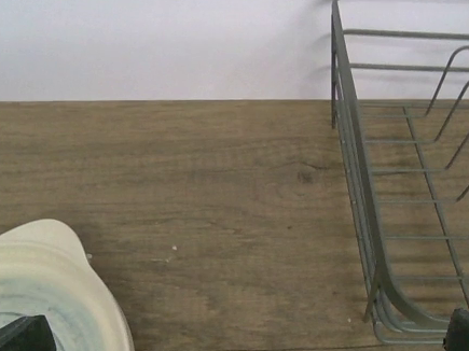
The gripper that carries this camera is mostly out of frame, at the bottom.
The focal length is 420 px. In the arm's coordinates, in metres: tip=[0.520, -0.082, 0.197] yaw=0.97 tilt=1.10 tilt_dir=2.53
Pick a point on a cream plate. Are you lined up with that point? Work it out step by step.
Cream plate: at (16, 291)
Where the gripper would land if it went straight down: below the image
Error right in the image ≈ -0.148 m
Error up in the image ≈ 0.085 m
Image right, in the arm's axes = (cos(yaw), sin(yaw)) = (cos(0.97), sin(0.97)) = (0.565, 0.825)
Image up, in the arm's axes = (-sin(yaw), cos(yaw)) = (-0.825, 0.565)
Move = error right × image right + error up × image up = -0.148 × (0.565, 0.825) + 0.085 × (-0.825, 0.565) = (-0.154, -0.074) m
Target = tip + move = (0.520, -0.082) + (-0.154, -0.074) = (0.366, -0.156) m
Distance to move = √((-0.154)² + (-0.074)²) = 0.171 m
Lined up (within 0.02 m)? 0.171 ≥ 0.02, so no
